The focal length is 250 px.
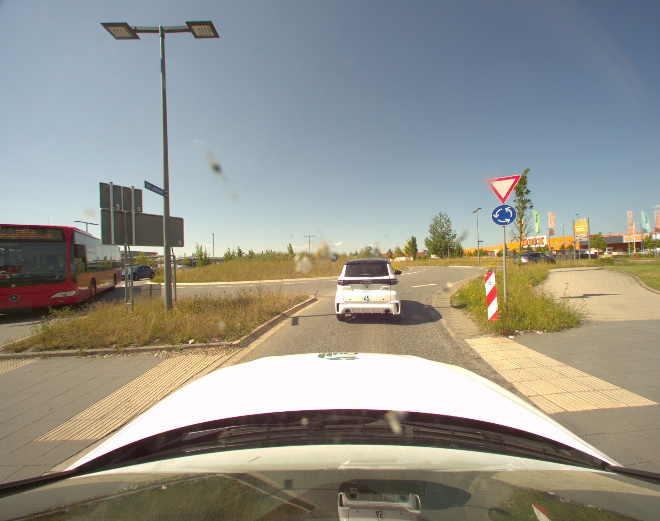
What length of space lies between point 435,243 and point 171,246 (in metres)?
53.6

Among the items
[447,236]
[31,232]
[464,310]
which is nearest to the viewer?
[464,310]

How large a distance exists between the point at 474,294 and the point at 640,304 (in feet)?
12.8

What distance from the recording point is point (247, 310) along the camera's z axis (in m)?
6.31

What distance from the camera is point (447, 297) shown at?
8277mm

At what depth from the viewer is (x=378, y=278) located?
544cm

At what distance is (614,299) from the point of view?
6.45 metres

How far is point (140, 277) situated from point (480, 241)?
39478 mm

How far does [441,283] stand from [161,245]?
442 inches

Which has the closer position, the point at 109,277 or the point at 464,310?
the point at 464,310

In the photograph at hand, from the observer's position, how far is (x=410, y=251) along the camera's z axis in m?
69.0

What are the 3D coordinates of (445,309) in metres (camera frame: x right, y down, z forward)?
(3.18, 1.32, 6.72)

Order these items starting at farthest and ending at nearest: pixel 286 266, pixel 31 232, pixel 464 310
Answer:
pixel 286 266 > pixel 31 232 > pixel 464 310

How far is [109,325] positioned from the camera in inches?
205

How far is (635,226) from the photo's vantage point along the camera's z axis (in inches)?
1879

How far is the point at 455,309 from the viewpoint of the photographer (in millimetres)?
6683

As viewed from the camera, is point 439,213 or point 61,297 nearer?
point 61,297

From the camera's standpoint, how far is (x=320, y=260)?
78.1 feet

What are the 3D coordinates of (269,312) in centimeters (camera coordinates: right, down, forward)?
(-150, 127, 620)

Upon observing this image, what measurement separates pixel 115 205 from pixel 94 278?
6744 mm

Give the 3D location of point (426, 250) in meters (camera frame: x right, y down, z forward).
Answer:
(21.82, -2.32, 55.48)

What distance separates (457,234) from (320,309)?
53806mm

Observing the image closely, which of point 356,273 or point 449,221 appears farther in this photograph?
point 449,221
